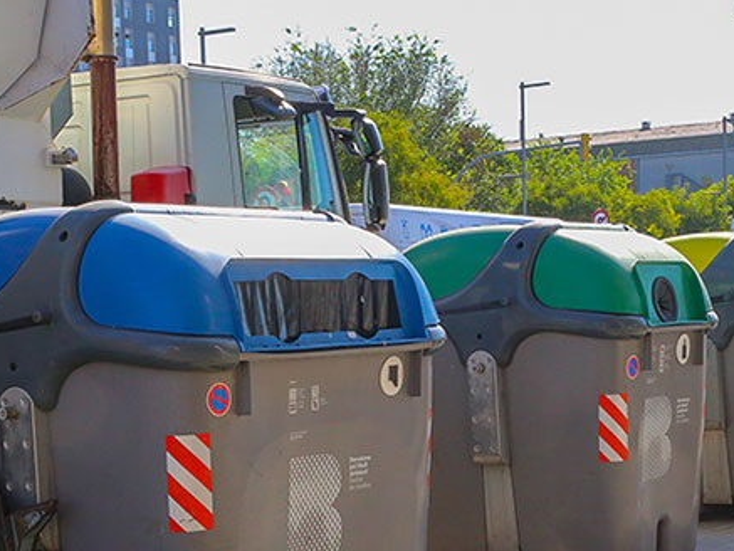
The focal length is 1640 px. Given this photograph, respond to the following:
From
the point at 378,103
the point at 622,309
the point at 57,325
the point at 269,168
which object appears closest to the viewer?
the point at 57,325

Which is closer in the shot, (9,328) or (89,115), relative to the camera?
(9,328)

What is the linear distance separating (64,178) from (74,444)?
344 centimetres

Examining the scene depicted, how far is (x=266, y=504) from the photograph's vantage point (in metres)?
5.62

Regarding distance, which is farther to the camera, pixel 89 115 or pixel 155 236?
pixel 89 115

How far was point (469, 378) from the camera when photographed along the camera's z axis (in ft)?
26.8

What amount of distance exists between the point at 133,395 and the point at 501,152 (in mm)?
47751

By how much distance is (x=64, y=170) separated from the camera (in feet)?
28.4

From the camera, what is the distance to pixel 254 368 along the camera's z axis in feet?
18.2

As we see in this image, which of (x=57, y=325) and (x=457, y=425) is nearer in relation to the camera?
(x=57, y=325)

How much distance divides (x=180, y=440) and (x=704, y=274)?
5.73 metres

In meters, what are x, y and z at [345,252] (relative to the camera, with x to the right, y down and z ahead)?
(-0.08, -0.09, 6.19)

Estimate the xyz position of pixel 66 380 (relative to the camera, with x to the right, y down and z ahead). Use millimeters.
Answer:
(-1005, 351, 5457)

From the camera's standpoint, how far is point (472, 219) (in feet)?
67.6

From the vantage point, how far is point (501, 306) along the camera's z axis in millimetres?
8095

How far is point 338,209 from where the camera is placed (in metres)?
9.91

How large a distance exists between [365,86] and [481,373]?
128ft

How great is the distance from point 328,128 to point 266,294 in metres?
4.32

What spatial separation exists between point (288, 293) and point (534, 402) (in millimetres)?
2557

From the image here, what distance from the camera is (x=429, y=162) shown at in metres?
40.7

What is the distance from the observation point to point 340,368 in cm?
598

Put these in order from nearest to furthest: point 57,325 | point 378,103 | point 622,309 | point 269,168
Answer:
point 57,325 → point 622,309 → point 269,168 → point 378,103

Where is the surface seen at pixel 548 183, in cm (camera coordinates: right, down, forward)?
(665, -335, 6017)
